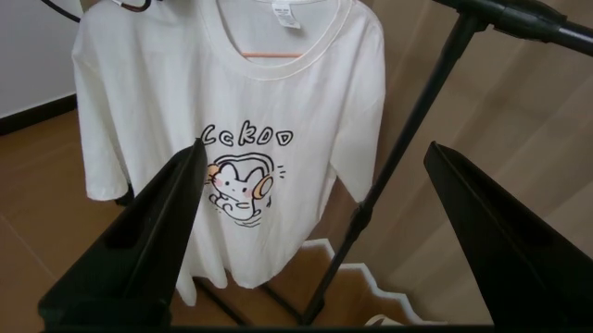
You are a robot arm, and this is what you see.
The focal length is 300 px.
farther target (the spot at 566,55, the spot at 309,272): spot at 309,272
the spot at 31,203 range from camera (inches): 48.9
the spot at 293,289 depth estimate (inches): 44.6
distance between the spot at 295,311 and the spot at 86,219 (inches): 36.8
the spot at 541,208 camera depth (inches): 28.5
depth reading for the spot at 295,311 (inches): 42.0
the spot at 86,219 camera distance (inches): 48.6
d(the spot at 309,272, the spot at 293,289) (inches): 3.9
